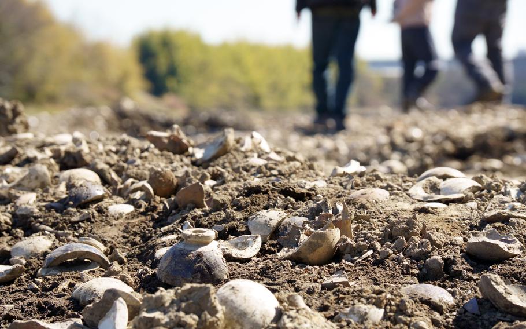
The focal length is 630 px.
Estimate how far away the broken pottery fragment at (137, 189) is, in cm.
312.5
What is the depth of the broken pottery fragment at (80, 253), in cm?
249.6
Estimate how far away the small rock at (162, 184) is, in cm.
310.0
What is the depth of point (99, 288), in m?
2.193
